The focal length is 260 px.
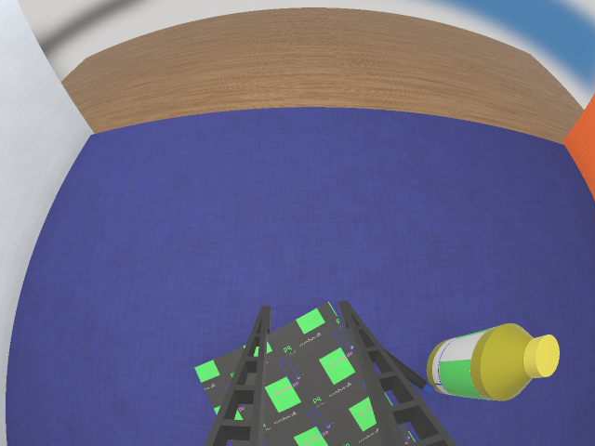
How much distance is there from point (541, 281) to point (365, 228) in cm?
30.1

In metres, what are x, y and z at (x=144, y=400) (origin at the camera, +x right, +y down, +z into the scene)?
(-0.175, 0.208, 0.218)

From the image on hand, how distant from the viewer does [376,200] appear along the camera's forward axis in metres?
0.343

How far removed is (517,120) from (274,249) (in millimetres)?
2652

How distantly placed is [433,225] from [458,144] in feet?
0.651

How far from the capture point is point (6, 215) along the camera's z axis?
0.253 m

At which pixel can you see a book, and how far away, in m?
(305, 386), 0.223 m

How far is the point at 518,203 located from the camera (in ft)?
1.100

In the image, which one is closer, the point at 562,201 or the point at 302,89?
the point at 562,201

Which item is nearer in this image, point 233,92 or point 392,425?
point 392,425

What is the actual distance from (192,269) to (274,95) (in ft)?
5.783

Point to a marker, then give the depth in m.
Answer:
(412,375), 0.223 m

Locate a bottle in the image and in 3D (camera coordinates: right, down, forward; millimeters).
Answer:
[492, 362], at (147, 103, 137)

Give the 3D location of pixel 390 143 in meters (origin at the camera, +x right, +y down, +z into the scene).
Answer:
(0.154, -0.130, 0.398)

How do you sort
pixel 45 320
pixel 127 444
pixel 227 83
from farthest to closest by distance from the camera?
pixel 227 83, pixel 45 320, pixel 127 444

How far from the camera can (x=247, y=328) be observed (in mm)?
266

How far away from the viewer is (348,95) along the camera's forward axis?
1.732 m

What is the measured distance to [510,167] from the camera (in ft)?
1.227

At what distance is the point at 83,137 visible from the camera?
0.446m

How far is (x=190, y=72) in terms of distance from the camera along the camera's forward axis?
82.21 inches
